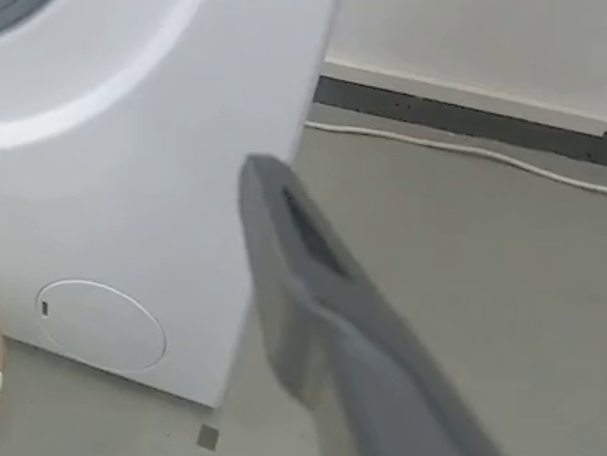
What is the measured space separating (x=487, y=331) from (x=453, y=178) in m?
0.237

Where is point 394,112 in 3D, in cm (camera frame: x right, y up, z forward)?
(11.7, 15.8, 104.6)

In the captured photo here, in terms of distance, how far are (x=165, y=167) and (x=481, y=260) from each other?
20.36 inches

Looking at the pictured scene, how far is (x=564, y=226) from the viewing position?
0.978 meters

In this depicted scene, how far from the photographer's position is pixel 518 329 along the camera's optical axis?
845mm

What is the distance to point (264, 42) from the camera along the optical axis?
40.3cm

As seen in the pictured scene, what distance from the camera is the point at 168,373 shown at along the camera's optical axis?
0.622m

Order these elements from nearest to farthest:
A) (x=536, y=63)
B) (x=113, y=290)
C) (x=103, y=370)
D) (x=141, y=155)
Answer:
1. (x=141, y=155)
2. (x=113, y=290)
3. (x=103, y=370)
4. (x=536, y=63)

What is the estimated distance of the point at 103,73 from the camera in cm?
44.5

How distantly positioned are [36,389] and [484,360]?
433 mm

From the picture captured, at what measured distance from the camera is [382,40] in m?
0.990

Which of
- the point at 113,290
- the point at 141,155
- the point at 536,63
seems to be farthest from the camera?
the point at 536,63

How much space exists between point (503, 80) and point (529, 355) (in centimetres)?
36.2

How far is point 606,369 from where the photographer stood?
2.734 feet

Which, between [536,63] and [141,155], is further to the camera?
[536,63]

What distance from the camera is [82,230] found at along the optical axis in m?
0.522

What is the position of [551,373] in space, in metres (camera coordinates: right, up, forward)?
(0.225, -0.135, 0.812)

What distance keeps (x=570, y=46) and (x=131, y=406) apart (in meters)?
0.673

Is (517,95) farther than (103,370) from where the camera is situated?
Yes

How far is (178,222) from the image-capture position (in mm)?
503

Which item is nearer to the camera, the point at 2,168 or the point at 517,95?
the point at 2,168

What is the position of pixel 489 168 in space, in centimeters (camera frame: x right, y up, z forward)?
(22.5, 7.9, 103.0)

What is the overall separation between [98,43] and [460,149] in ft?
2.265
